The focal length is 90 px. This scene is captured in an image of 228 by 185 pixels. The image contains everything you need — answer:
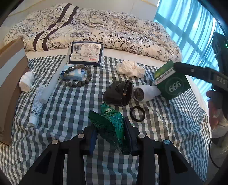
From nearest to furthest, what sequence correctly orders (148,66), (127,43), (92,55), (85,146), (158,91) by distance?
(85,146), (158,91), (92,55), (148,66), (127,43)

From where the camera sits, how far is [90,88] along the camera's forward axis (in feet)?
0.71

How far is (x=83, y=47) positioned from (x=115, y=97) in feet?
0.66

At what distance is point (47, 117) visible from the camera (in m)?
0.14

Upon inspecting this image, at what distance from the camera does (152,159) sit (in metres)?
0.04

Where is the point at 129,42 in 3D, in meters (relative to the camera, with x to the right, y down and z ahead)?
(0.094, -0.278, 0.368)

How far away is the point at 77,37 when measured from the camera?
1.091ft

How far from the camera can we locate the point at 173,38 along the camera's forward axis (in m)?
0.92

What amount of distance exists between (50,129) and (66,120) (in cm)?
3.9

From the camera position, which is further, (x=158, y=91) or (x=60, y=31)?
(x=60, y=31)

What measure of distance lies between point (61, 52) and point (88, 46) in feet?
0.63

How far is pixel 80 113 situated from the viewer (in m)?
0.17

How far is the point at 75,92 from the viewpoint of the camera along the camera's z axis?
199 millimetres

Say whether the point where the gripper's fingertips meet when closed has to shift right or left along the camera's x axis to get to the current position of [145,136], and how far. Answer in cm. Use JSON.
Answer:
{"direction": "right", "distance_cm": 3.3}

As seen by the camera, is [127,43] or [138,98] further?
[127,43]

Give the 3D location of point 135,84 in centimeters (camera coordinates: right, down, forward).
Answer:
(7.4, -3.8, 25.3)

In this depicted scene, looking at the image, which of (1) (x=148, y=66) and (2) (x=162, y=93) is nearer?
(2) (x=162, y=93)

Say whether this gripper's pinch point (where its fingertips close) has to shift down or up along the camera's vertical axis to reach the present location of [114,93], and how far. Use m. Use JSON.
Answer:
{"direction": "up", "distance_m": 0.042}

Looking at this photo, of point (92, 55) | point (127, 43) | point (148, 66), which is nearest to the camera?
point (92, 55)

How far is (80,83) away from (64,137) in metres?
0.14

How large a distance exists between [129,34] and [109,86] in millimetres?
411

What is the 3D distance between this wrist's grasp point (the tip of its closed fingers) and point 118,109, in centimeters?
6.6

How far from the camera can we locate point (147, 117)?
0.19 meters

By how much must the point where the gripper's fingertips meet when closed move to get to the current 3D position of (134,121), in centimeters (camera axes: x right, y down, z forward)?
(5.2, 1.7, 5.0)

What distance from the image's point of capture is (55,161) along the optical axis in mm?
40

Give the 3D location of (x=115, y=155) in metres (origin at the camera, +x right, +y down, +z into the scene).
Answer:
(0.009, 0.101, 0.129)

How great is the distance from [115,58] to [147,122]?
0.26 metres
